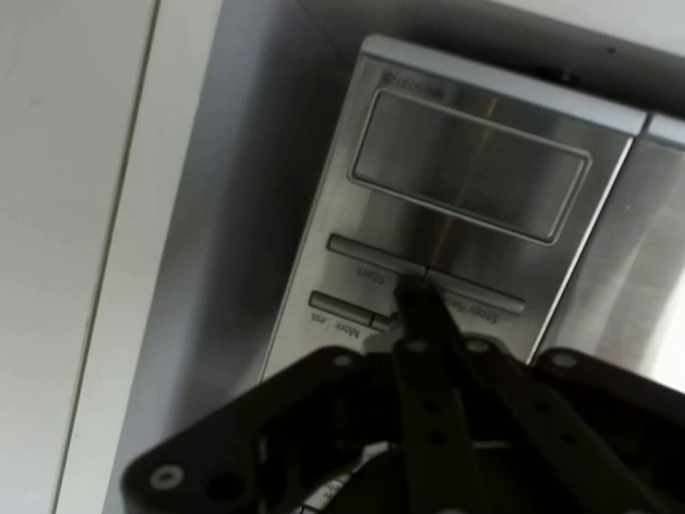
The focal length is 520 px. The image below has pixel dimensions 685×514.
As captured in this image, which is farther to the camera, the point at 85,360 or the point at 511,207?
the point at 85,360

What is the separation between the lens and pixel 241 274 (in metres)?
0.292

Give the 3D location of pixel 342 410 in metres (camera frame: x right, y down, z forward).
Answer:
(0.000, 0.035, 0.119)

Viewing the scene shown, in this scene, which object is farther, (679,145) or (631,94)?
(631,94)

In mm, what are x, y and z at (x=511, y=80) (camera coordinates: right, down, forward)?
(49, -52, 156)

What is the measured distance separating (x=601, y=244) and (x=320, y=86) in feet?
0.732

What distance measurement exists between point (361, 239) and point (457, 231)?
30 millimetres

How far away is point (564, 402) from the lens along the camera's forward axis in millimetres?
100

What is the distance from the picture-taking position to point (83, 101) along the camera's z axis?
16.4 cm

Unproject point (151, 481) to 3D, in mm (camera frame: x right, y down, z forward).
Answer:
(-30, 36, 82)

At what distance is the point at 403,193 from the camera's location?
6.53 inches

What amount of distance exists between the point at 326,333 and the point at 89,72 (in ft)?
0.374

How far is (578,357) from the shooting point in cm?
12.2

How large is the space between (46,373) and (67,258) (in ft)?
0.153

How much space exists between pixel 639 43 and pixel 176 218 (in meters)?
0.144

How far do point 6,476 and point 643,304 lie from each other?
24.2 cm

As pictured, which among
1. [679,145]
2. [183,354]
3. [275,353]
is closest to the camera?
[679,145]

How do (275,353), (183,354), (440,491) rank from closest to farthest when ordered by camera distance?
(440,491) → (275,353) → (183,354)

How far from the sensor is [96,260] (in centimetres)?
17.6

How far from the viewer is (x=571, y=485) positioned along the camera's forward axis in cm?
7.8

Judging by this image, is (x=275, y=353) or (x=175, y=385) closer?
(x=275, y=353)

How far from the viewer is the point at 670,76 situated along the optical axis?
0.162 m

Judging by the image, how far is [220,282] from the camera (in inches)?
10.01
